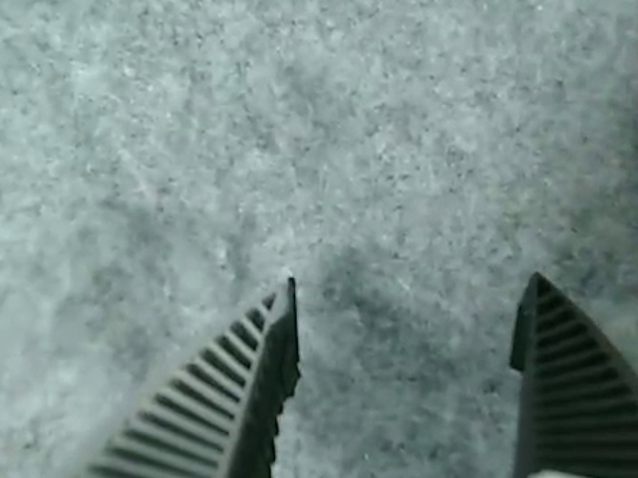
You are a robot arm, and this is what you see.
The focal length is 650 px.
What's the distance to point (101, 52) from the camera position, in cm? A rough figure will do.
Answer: 13 centimetres
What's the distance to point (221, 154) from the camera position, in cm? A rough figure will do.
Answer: 13 centimetres
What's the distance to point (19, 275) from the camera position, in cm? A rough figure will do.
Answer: 13 centimetres
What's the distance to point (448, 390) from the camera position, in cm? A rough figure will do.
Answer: 14 centimetres
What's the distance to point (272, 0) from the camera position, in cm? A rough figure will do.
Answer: 13 centimetres
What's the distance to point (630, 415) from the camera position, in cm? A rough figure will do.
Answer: 9 centimetres
